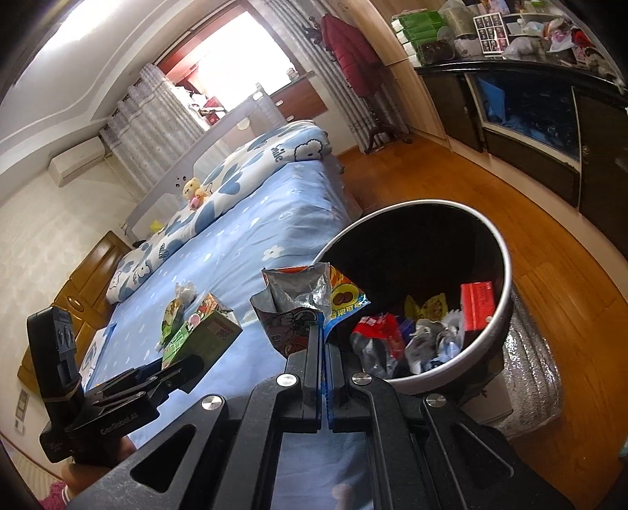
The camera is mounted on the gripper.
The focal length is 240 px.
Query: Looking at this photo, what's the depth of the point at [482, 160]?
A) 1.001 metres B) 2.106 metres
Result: A
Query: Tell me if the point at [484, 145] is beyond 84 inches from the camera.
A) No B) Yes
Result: A
